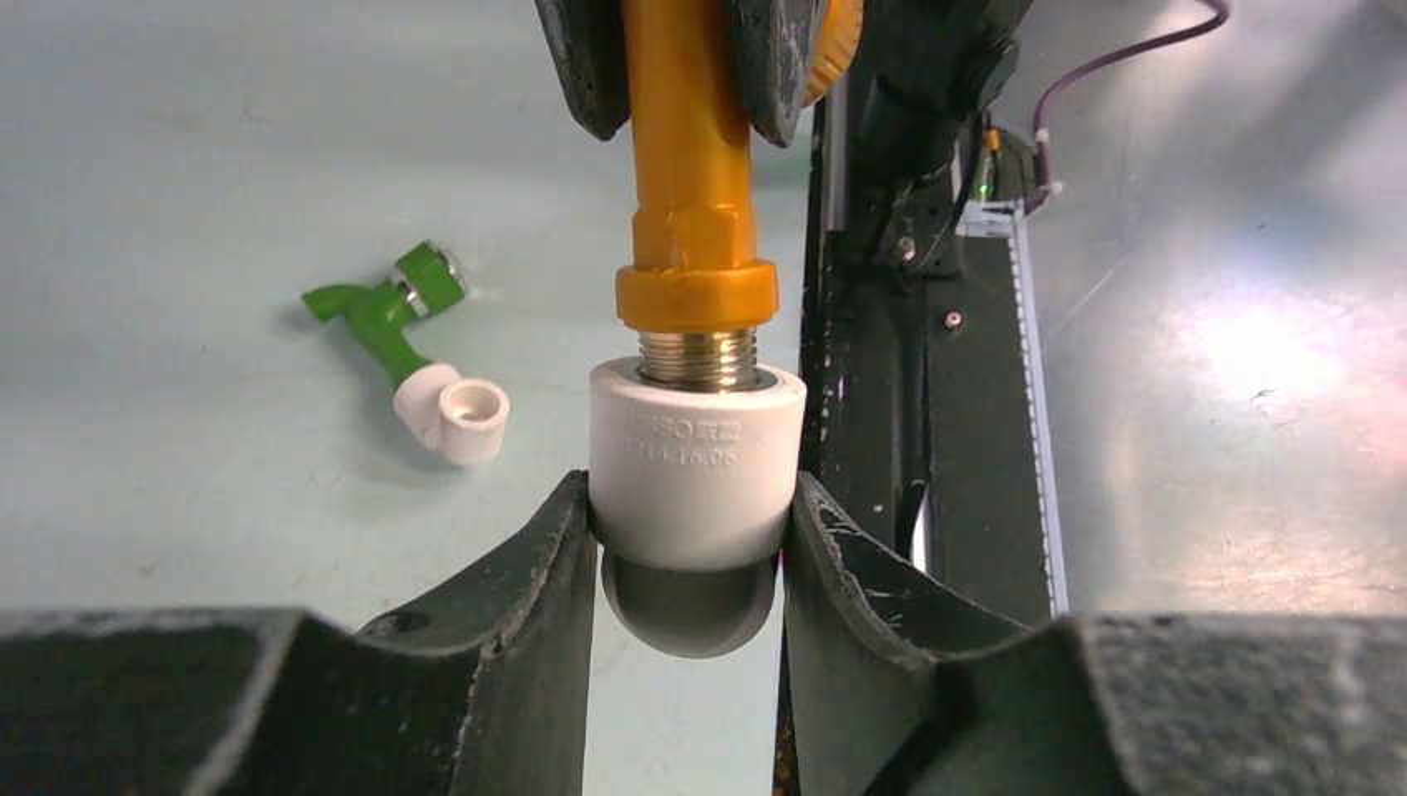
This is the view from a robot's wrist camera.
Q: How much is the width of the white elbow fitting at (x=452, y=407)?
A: approximately 3.9 centimeters
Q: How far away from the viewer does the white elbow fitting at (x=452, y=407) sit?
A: approximately 35.4 centimeters
